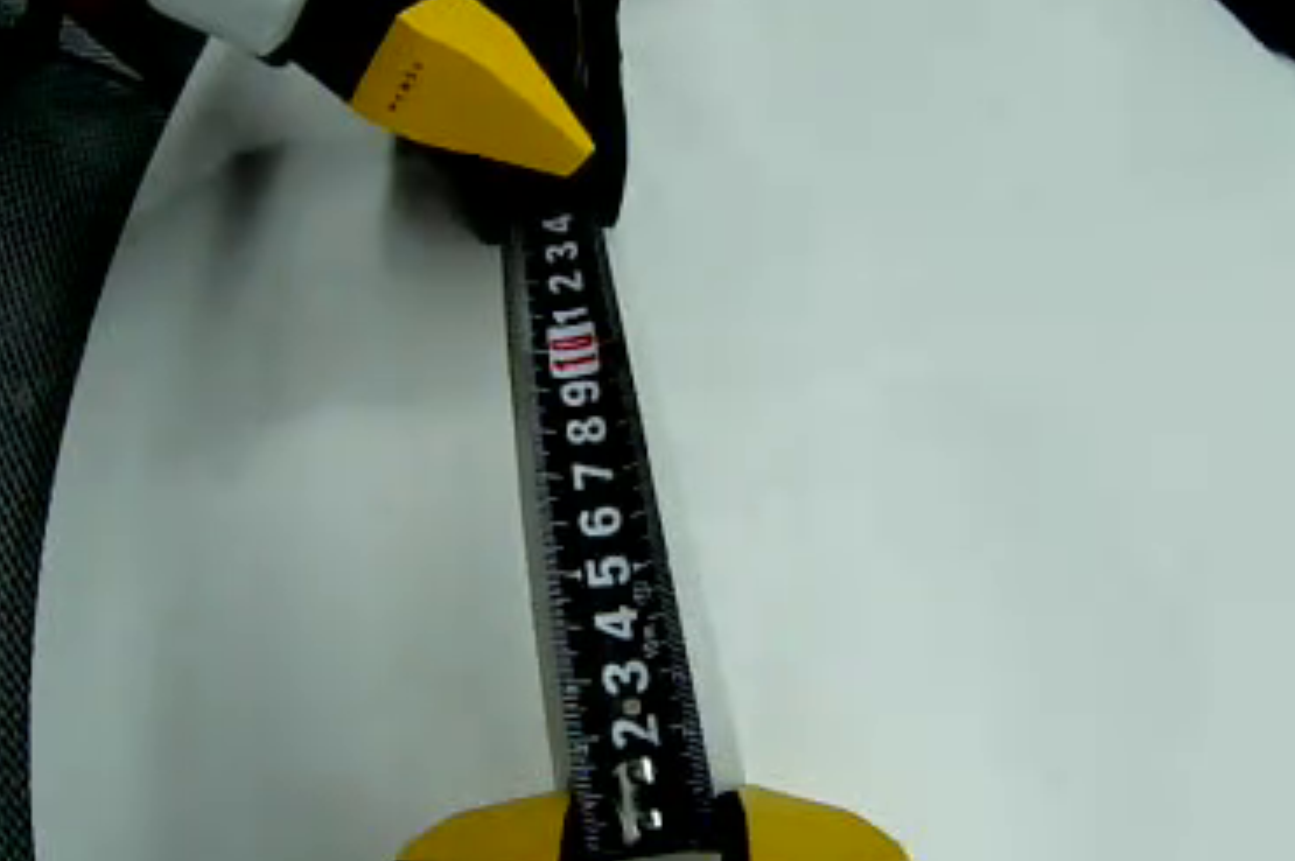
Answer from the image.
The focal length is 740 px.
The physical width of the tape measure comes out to 0.024 m.
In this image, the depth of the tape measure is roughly 0.118 m.
